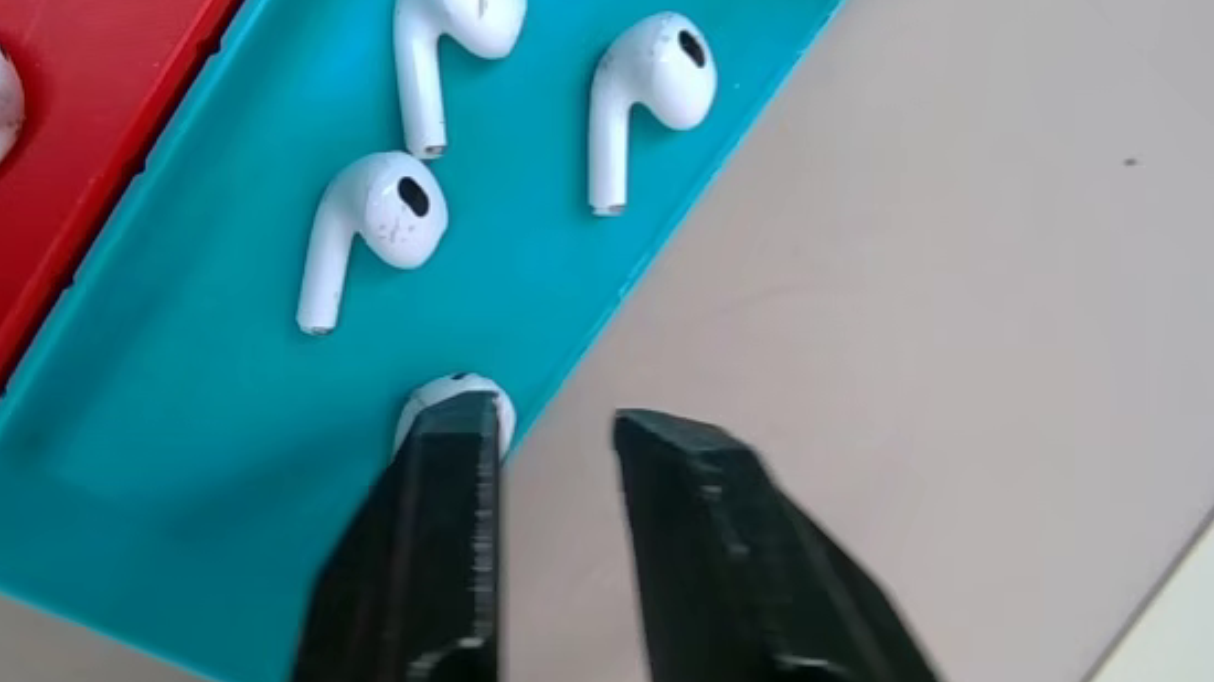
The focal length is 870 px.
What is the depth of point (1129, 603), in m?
0.210
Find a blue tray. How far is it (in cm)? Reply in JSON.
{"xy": [179, 451], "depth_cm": 14.1}
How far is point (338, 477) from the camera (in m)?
0.150
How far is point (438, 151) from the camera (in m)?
0.132
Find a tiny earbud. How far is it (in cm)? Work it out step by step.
Location: (385, 201)
Edges: (304, 273), (435, 179)
Size in pixels = √((435 − 304)² + (273 − 179)²) = 161 px
Actual size ≈ 2.5 cm
Depth = focal length × actual size / size in pixels = 870 × 2.5 / 161 = 13.5 cm
